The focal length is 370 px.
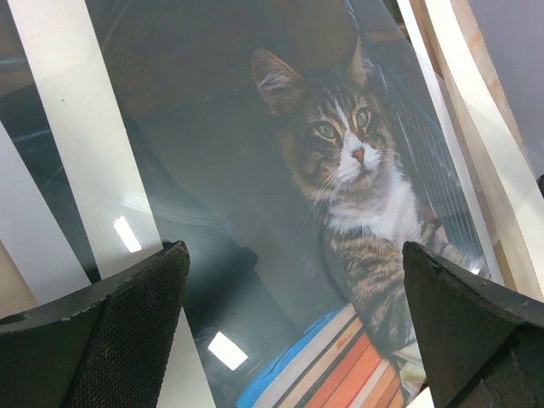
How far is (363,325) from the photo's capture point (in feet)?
0.70

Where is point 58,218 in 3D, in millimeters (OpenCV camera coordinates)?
(-76, 5, 134)

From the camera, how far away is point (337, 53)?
226 mm

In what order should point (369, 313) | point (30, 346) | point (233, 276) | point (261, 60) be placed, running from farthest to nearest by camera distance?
1. point (369, 313)
2. point (261, 60)
3. point (233, 276)
4. point (30, 346)

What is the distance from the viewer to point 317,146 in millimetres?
208

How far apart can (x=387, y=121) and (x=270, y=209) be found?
11.7 centimetres

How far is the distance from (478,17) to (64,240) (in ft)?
1.48

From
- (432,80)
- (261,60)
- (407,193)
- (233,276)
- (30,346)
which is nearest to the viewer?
(30,346)

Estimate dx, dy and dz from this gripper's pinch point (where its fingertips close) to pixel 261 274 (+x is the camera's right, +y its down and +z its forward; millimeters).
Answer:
(-14, 15, 29)

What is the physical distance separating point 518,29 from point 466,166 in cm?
20.3

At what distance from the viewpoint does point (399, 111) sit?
0.839 ft

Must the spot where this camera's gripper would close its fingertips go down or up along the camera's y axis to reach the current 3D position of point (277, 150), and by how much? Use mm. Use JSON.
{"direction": "up", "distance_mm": 47}

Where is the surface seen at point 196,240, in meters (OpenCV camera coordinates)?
(-0.032, 0.016, 0.162)

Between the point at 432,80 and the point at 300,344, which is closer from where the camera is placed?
the point at 300,344

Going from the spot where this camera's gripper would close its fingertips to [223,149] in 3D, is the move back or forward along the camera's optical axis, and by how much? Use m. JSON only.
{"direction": "forward", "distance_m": 0.025}

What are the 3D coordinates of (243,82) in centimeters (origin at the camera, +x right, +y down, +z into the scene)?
(-1.4, -6.0, 18.4)

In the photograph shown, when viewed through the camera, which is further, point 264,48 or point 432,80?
point 432,80

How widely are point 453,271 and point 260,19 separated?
0.16 metres

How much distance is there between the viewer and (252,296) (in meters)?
0.17

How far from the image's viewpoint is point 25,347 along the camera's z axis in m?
0.06

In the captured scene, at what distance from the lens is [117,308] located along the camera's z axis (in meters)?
0.09

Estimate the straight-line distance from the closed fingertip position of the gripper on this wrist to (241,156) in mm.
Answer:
57

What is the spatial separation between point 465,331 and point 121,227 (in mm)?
123

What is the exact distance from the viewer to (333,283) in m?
0.20

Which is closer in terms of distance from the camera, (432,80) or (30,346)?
(30,346)

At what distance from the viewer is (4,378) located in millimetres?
60

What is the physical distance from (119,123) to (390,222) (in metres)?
0.17
